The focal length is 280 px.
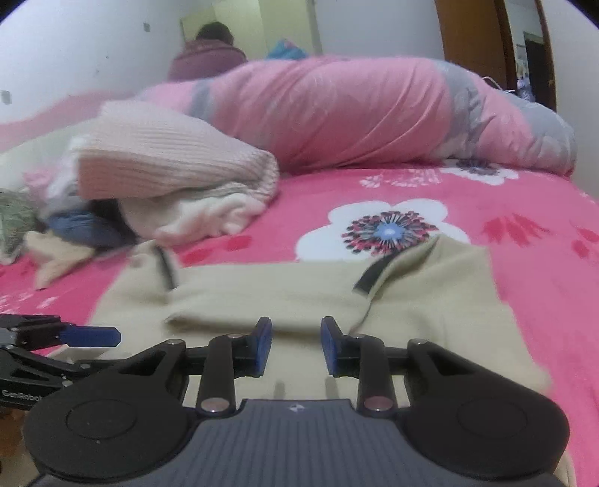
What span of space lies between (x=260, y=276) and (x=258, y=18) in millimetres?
2112

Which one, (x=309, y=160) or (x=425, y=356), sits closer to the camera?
(x=425, y=356)

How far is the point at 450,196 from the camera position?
0.44 m

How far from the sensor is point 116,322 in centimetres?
24.7

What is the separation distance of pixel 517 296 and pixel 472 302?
0.09 m

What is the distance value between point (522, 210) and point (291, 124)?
0.48 m

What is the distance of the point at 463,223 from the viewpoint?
360 millimetres

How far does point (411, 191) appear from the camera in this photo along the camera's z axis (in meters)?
0.48

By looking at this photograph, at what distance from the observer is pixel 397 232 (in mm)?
366

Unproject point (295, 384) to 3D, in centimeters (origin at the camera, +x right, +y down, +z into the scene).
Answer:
(-0.1, 8.2, 16.6)

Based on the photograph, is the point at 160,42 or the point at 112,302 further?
the point at 160,42

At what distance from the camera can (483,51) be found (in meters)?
1.34

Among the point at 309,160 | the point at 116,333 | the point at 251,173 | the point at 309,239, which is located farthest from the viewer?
the point at 309,160

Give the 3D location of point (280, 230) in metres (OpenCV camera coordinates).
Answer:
(-0.025, -0.040, 0.427)

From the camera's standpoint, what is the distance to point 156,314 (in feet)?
0.88

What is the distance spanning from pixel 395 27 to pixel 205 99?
2011 mm

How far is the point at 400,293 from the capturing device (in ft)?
0.75

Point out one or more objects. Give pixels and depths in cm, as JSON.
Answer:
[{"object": "pink rolled duvet", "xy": [356, 112], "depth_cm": 50.6}]
